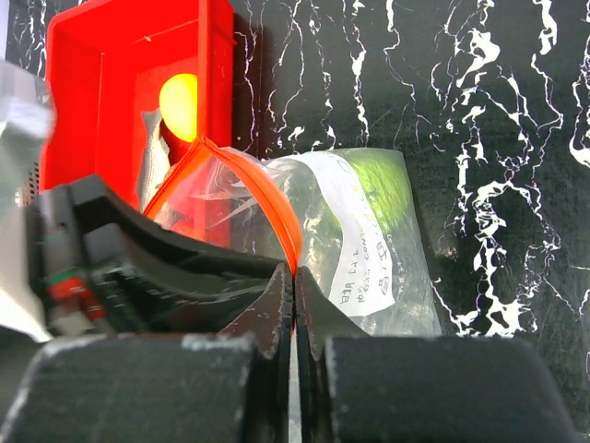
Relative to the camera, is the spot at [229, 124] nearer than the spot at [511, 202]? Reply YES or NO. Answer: NO
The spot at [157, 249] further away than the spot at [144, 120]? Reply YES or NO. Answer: NO
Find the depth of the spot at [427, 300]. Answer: 34.7 centimeters
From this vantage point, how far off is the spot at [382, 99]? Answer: 38.8 centimeters
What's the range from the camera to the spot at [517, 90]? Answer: 33.5 centimeters
